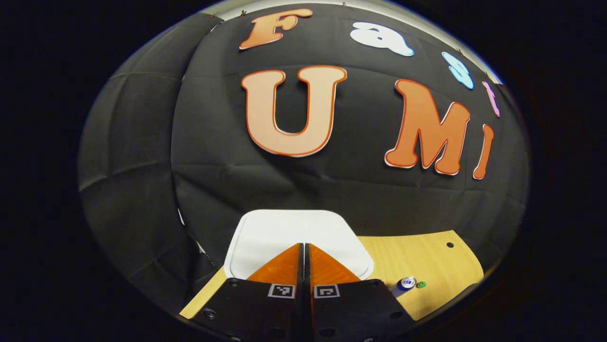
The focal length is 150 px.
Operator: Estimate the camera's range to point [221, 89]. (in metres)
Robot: 0.424
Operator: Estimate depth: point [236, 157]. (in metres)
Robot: 0.516
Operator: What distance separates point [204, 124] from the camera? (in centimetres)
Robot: 45.2
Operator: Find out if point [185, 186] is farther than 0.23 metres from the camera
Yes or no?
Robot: Yes.
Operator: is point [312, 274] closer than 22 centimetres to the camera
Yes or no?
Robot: Yes.
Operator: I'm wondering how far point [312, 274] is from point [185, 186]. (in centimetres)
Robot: 65.8
